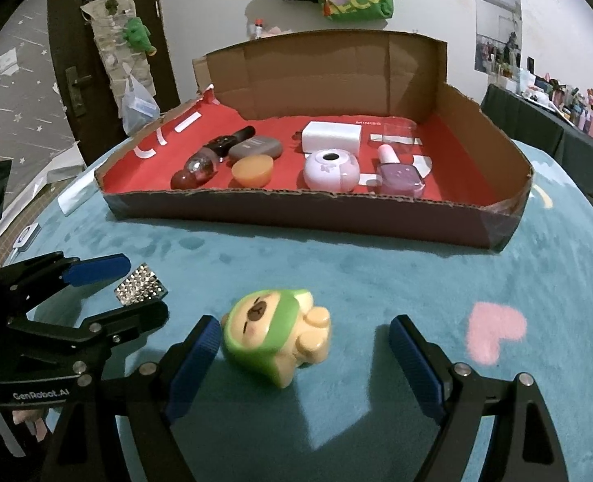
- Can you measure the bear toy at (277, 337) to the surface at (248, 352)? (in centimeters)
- 1.4cm
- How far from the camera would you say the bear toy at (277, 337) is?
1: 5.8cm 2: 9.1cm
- 2
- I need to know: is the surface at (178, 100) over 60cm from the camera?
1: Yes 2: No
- 1
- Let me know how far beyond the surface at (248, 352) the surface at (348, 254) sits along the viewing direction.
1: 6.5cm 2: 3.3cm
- 1
